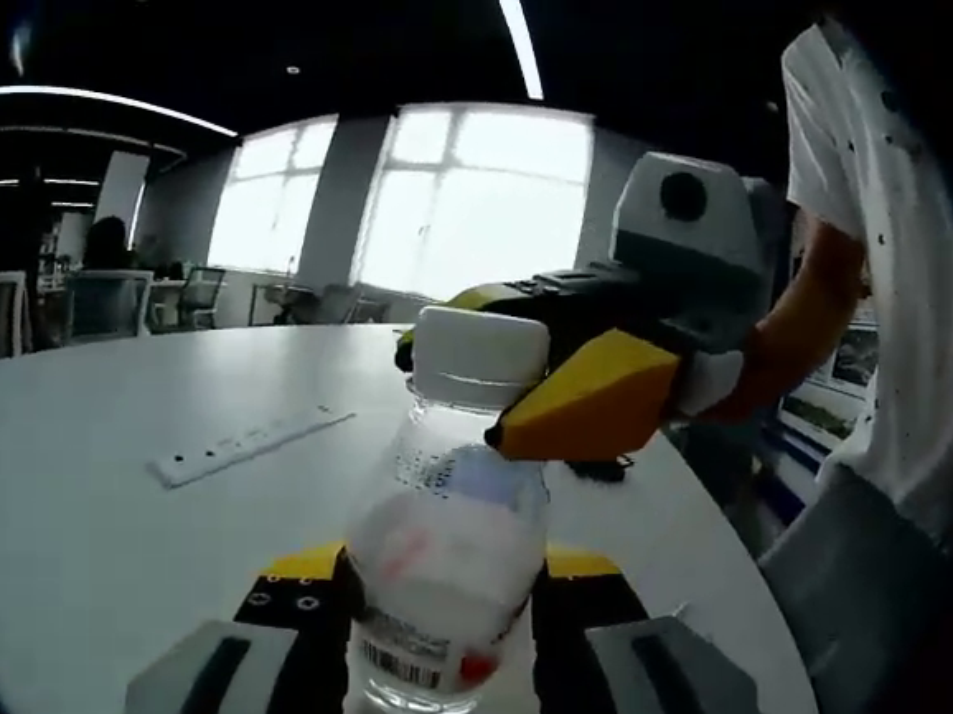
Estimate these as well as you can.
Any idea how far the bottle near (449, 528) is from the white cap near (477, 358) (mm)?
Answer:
41 millimeters
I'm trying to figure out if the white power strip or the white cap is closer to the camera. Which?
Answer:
The white cap
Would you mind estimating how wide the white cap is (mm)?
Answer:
21 millimeters
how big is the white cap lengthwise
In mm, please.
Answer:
31 millimeters
